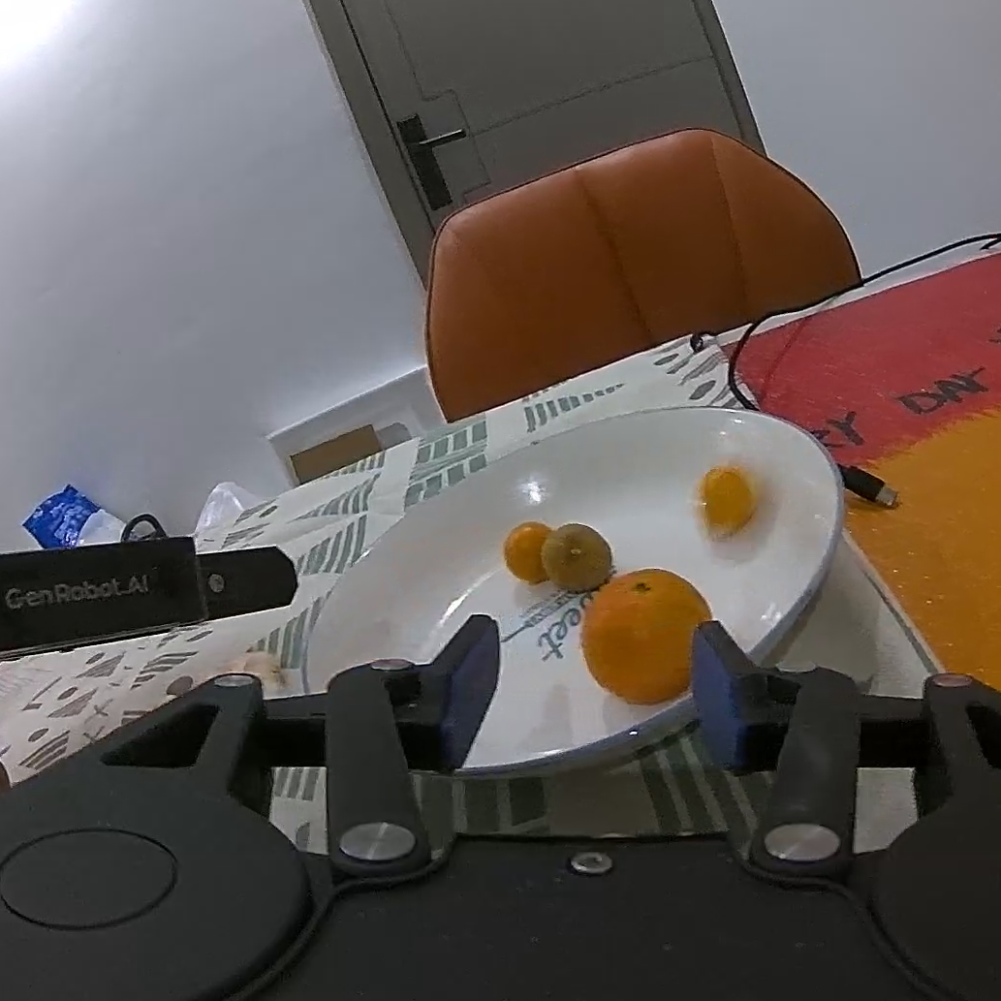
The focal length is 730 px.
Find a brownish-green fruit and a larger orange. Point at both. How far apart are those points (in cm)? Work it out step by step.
Brownish-green fruit: pixel (578, 562), depth: about 28.1 cm
Larger orange: pixel (643, 618), depth: about 21.1 cm
Offset across the image: about 2.2 cm
Depth offset = 28.1 - 21.1 = 7.0 cm
Distance = sqrt(offset across the image^2 + depth offset^2) = sqrt(2.2^2 + 7.0^2) = 7.3 cm
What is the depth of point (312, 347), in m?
1.73
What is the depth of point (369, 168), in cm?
158.3
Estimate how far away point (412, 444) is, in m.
0.56
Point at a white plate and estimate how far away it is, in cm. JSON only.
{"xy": [621, 474], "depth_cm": 33.4}
